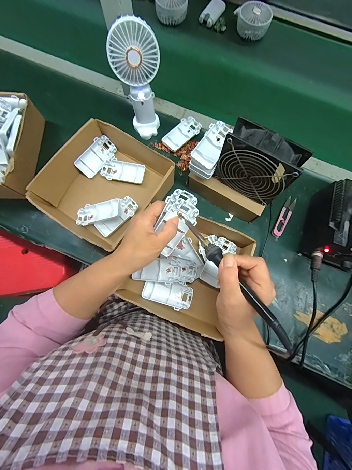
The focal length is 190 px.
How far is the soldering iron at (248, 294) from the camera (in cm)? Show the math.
Edges: (179, 214), (292, 345)
Real size across the line of sight: about 23.1 cm
Size in pixels = sqrt((292 - 179)^2 + (345 - 214)^2) = 173 px
Depth = focal length * real size / size in pixels = 190 * 23.1 / 173 = 25.4 cm
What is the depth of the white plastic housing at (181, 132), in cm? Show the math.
Edges: (167, 147), (196, 120)
Real size across the line of sight: about 9.3 cm
Size in pixels = sqrt((196 - 167)^2 + (147 - 120)^2) = 40 px
Depth = focal length * real size / size in pixels = 190 * 9.3 / 40 = 44.2 cm
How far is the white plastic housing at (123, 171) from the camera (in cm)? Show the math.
Edges: (102, 167), (144, 176)
Real size across the line of sight: about 9.7 cm
Size in pixels = sqrt((144 - 102)^2 + (176 - 167)^2) = 43 px
Depth = focal length * real size / size in pixels = 190 * 9.7 / 43 = 42.9 cm
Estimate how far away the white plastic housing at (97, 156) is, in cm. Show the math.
Edges: (110, 141), (80, 171)
Real size across the line of sight: about 9.7 cm
Size in pixels = sqrt((110 - 80)^2 + (171 - 141)^2) = 42 px
Depth = focal length * real size / size in pixels = 190 * 9.7 / 42 = 43.9 cm
